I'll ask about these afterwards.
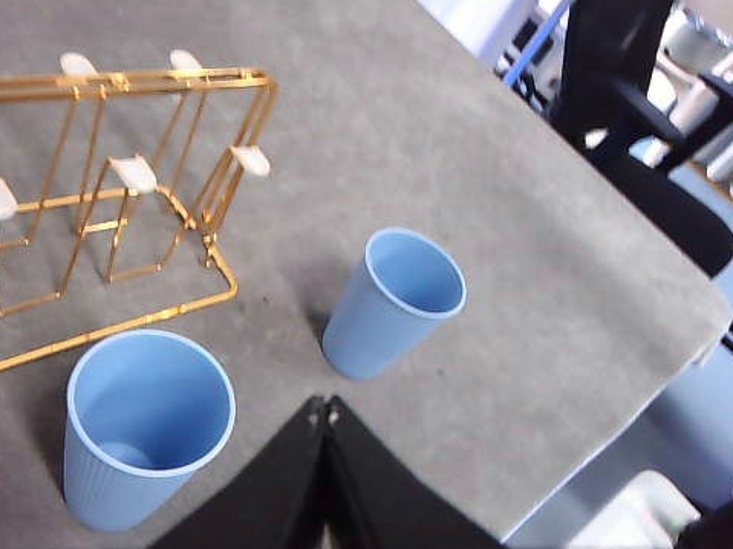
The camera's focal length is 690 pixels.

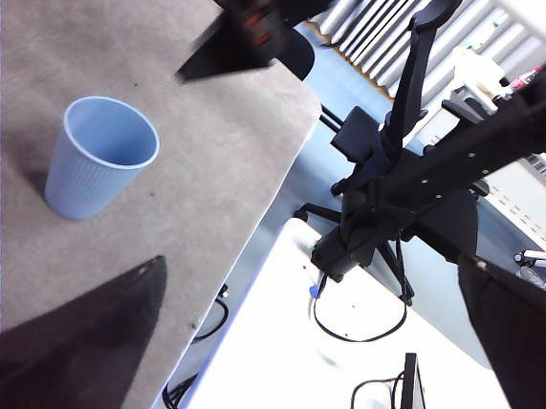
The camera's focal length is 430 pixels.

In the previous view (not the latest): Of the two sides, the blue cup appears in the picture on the left.
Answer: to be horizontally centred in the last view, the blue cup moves right.
